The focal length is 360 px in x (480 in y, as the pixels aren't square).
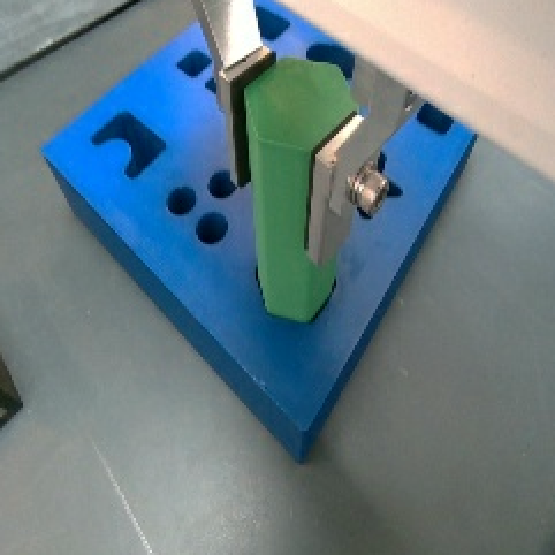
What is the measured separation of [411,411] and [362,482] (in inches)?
1.74

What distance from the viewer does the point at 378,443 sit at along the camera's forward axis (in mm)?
209

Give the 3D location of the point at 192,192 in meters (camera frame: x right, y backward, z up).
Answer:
(-0.054, -0.227, 0.041)

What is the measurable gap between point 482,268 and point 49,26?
449 millimetres

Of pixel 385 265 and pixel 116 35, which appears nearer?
pixel 385 265

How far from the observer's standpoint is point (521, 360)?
22.8 cm

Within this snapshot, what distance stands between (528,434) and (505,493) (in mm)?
32

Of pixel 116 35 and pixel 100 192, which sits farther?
pixel 116 35

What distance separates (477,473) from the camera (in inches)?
7.93

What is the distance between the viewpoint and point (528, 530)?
0.623 ft

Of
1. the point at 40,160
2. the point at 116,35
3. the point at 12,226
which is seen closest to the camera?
the point at 12,226

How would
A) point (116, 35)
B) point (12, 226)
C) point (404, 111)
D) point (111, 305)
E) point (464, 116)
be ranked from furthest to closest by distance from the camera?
point (116, 35) → point (12, 226) → point (111, 305) → point (404, 111) → point (464, 116)

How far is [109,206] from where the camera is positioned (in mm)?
219

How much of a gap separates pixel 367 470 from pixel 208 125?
195 mm

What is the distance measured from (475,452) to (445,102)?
0.19 meters

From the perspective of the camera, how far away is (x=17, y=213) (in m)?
0.28

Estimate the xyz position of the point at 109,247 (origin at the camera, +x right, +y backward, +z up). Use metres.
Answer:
(-0.121, -0.255, 0.016)

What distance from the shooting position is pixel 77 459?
0.21 metres

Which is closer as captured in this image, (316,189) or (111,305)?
(316,189)

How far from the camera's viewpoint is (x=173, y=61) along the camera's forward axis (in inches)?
11.09

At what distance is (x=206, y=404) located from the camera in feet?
0.72

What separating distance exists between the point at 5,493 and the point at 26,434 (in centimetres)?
2.5

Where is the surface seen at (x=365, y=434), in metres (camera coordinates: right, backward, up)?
(0.051, -0.211, -0.068)
